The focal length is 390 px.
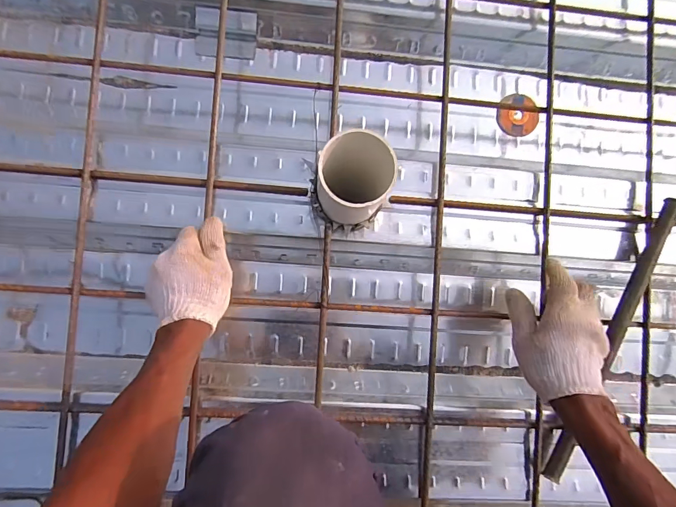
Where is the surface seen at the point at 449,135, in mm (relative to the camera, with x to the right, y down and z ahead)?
(168, -177, 586)

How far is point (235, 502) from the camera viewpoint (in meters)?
0.211

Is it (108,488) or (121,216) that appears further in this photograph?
(121,216)

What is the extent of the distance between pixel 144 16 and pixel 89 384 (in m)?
0.503

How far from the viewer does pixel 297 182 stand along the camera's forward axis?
0.516 meters

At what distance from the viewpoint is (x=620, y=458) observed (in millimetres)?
363

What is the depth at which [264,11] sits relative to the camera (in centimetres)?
55.1

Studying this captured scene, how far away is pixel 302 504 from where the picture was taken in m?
0.211

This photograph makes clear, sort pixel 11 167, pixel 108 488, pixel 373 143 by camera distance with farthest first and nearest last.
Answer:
pixel 11 167 > pixel 373 143 > pixel 108 488

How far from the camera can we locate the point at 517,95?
0.586 metres

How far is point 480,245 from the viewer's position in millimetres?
523

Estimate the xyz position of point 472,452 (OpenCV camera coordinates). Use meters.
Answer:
(0.178, 0.263, 0.515)

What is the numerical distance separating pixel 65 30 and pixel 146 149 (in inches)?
9.23

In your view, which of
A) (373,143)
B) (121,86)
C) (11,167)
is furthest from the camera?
(121,86)

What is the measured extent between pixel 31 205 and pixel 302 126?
35.9 cm

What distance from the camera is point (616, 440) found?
0.375m

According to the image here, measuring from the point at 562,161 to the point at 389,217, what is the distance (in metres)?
0.302

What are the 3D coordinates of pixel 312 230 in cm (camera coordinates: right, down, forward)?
(-3.3, -3.0, 50.1)

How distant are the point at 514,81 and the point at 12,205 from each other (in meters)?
0.710

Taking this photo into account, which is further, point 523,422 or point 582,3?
point 582,3

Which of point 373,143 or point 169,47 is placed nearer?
point 373,143

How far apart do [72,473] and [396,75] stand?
591 mm

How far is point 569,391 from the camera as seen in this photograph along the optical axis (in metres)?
0.406
